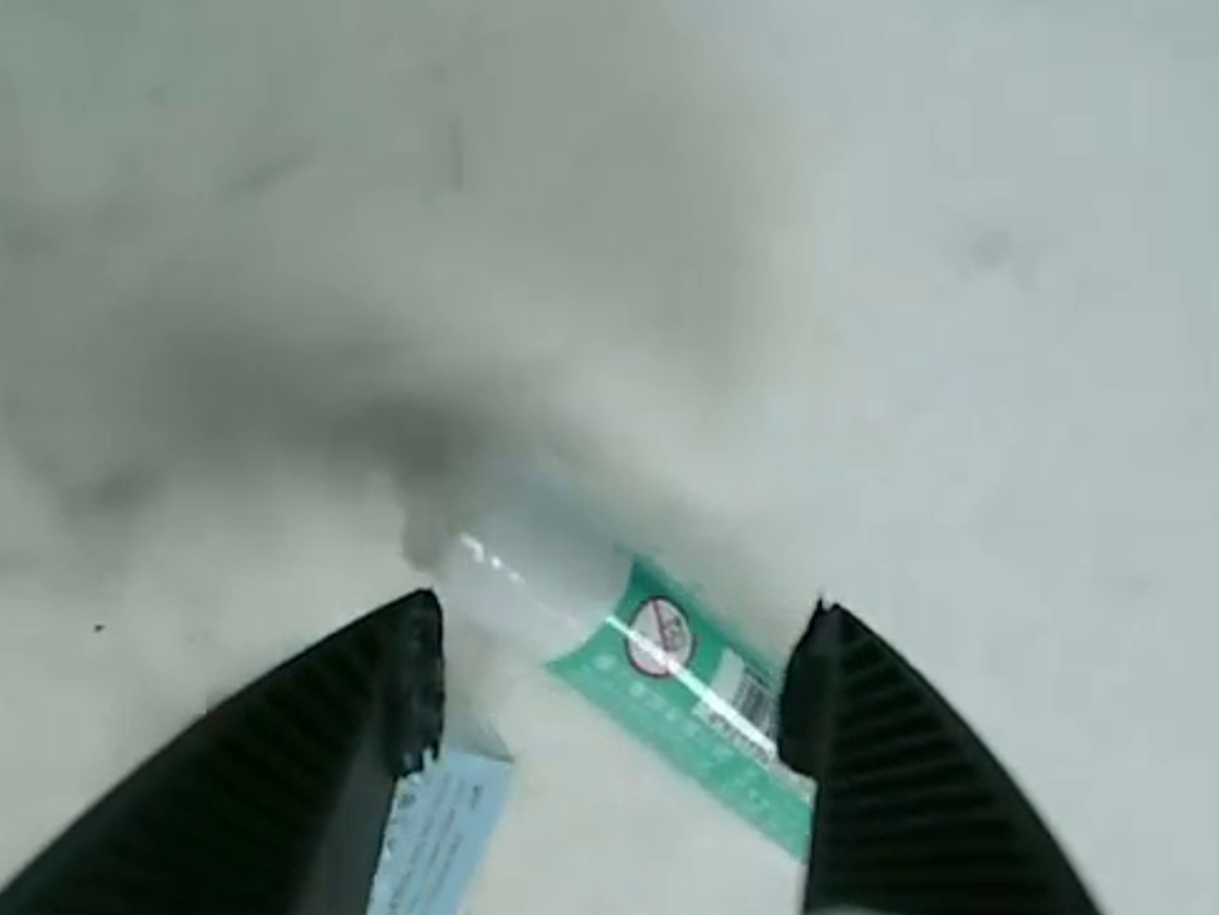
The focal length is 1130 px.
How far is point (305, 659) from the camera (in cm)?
11.3
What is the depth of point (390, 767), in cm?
11.8
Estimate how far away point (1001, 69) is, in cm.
16.5
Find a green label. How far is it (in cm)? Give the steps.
Location: (697, 695)
Edges: (674, 763), (757, 655)
Apparent span = √((757 − 674)² + (763 − 655)²) = 136 px
True span ≈ 1.9 cm
Depth = focal length × true span ÷ apparent span = 1130 × 1.9 ÷ 136 = 15.8 cm
